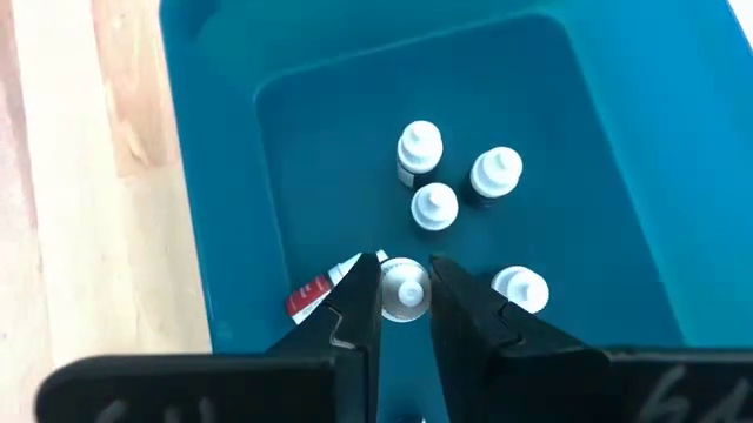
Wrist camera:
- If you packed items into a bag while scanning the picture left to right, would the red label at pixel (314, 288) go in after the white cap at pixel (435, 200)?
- No
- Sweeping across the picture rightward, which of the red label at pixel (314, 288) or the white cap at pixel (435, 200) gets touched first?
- The red label
